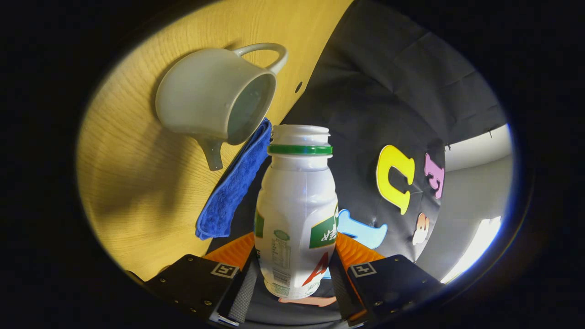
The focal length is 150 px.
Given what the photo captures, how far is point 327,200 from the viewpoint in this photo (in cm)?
8.1

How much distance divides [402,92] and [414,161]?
0.477 meters

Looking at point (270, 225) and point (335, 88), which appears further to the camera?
point (335, 88)

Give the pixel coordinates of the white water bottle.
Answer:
(297,209)

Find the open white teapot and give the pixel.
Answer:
(215,105)

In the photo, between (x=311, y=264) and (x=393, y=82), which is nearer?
(x=311, y=264)

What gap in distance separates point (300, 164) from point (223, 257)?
9.3cm

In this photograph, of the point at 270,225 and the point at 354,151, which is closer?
the point at 270,225

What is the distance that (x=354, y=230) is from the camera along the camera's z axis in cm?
46.7

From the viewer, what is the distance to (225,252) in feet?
0.279

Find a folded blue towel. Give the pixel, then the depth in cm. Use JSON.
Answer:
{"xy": [233, 187], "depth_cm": 30.1}

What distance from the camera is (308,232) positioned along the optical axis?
3.01 inches

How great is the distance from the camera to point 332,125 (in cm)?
60.4

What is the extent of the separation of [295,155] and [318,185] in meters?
0.023

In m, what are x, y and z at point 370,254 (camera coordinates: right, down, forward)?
(0.057, 0.074, 0.079)

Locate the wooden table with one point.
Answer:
[137, 183]

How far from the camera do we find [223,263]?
65 mm

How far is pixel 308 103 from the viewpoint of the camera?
61.1 cm

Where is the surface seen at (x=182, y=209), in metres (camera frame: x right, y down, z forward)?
(-0.196, 0.084, 0.188)

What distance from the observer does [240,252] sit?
87 millimetres

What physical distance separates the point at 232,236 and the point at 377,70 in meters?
1.162
